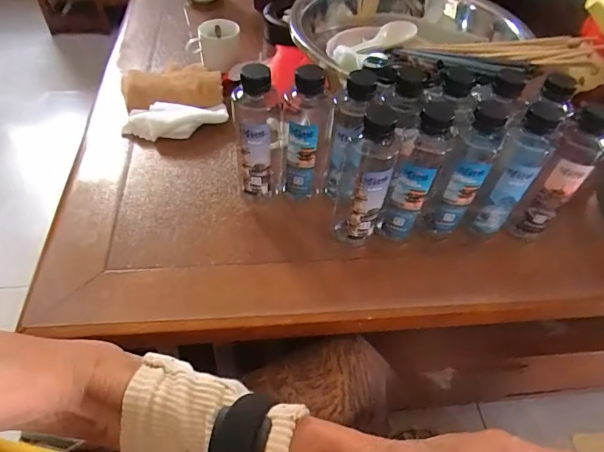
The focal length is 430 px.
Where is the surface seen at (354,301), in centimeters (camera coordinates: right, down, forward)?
(6.2, 8.9, 51.6)

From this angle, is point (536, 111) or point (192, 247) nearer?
point (536, 111)

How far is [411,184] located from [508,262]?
175 mm

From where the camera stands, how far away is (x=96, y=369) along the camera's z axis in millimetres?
295

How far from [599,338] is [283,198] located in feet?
1.836

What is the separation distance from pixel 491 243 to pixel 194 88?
48.7cm

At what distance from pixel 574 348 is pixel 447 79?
0.499 m

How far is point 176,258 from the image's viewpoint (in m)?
0.507

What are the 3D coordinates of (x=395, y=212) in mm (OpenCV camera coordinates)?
(108, -16, 499)

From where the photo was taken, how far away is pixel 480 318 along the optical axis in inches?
19.80

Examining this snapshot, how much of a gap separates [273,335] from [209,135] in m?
0.332

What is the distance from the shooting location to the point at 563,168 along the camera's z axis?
1.539 feet

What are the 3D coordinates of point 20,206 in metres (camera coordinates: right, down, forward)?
(-0.821, -0.056, 1.246)

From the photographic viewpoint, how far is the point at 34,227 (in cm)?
126.1

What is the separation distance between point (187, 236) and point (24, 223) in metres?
0.987

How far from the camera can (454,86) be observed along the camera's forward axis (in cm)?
47.9

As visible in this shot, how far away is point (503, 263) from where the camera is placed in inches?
21.06

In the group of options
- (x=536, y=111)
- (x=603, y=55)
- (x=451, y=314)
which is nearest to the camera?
(x=536, y=111)

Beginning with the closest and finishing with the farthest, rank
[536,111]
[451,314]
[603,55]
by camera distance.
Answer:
1. [536,111]
2. [451,314]
3. [603,55]

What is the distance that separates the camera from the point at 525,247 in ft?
1.791

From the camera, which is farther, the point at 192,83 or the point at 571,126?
the point at 192,83

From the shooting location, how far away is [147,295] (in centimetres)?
47.3

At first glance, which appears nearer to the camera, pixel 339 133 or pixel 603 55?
pixel 339 133
